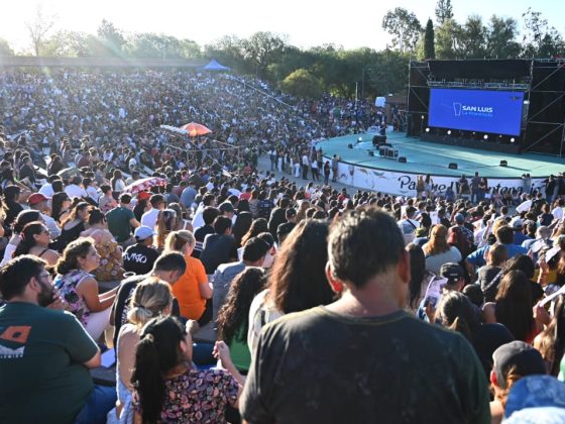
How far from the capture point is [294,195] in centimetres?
1417

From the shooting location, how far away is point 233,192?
12.7m

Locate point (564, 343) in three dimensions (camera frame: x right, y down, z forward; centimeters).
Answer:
(178, 83, 321)

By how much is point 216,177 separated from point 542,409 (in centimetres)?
1690

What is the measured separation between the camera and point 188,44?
3113 inches

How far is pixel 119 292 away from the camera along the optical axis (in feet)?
13.1

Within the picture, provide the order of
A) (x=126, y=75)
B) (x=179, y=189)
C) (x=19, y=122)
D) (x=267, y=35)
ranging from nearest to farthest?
1. (x=179, y=189)
2. (x=19, y=122)
3. (x=126, y=75)
4. (x=267, y=35)

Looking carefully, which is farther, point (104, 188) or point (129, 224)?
point (104, 188)

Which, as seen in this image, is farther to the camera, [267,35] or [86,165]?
[267,35]

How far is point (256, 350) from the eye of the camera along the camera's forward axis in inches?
72.6

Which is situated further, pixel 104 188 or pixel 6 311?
pixel 104 188

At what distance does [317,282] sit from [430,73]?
33339 millimetres

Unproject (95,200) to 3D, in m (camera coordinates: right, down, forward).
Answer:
(-3.49, -0.22, 10.02)

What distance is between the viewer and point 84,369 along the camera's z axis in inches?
130

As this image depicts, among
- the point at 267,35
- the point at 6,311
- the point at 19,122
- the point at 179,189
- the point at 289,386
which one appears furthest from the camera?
the point at 267,35

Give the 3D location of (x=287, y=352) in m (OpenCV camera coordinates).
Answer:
(0.02, 0.47, 1.74)

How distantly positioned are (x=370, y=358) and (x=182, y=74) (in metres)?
47.4

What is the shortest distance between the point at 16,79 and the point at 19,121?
33.9ft

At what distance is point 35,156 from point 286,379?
729 inches

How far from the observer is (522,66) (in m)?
28.1

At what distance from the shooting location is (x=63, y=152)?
1888 centimetres

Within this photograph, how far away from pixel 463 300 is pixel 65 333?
244 centimetres

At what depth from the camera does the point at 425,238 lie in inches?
284
